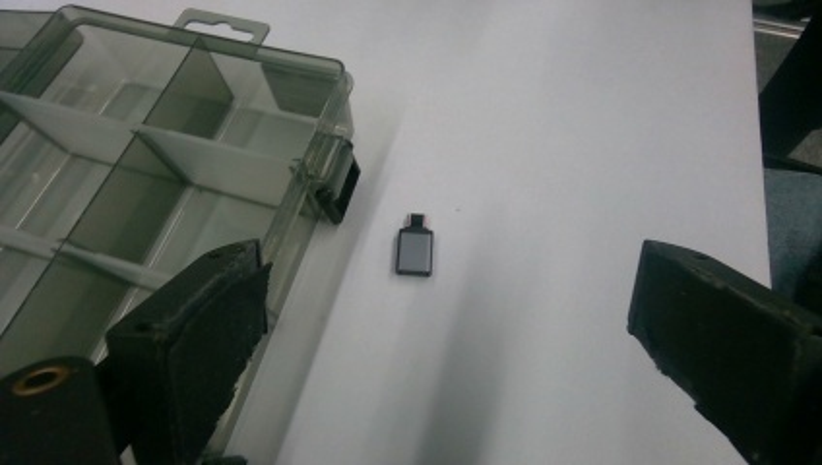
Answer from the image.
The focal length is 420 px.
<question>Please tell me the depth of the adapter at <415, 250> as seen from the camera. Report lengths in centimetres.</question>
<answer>17.2 cm.</answer>
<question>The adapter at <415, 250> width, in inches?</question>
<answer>roughly 0.6 in</answer>
